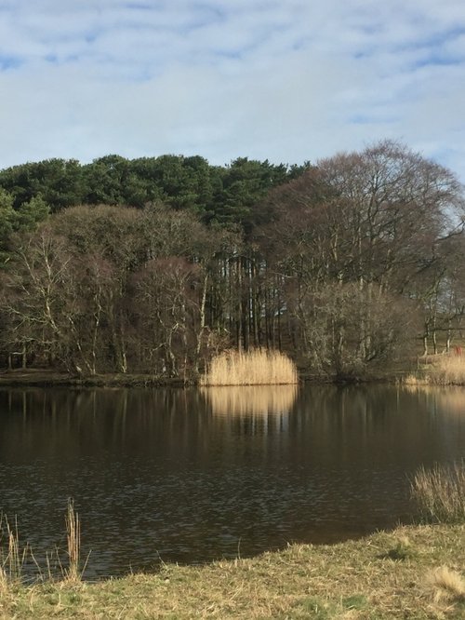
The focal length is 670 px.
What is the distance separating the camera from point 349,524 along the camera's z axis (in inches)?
463

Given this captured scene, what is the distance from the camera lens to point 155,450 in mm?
19531

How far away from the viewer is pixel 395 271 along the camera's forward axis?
151 ft

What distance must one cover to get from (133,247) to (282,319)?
15214 mm

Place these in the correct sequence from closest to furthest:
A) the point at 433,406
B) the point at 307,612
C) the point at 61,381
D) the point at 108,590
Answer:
the point at 307,612 < the point at 108,590 < the point at 433,406 < the point at 61,381

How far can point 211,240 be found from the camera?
146ft

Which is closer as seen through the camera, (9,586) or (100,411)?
(9,586)

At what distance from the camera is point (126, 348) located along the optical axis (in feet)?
144

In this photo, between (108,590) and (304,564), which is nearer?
(108,590)

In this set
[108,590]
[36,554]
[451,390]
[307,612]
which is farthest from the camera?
[451,390]

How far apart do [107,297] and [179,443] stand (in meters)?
23.8

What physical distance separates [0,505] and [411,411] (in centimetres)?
1831

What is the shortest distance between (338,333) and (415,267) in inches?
341

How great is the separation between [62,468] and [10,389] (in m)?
26.3

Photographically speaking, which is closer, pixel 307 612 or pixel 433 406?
pixel 307 612

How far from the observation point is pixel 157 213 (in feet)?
144

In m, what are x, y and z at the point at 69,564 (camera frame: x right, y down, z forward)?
(-2.32, 3.61, 9.55)

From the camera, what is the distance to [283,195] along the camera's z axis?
156ft

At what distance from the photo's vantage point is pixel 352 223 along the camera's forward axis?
147 feet

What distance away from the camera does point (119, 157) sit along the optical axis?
56.3 metres

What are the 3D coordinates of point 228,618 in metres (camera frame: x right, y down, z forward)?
(-0.04, 2.66, 5.80)

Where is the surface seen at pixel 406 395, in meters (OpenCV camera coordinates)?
(8.67, 4.23, 33.44)

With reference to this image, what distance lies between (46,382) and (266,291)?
703 inches
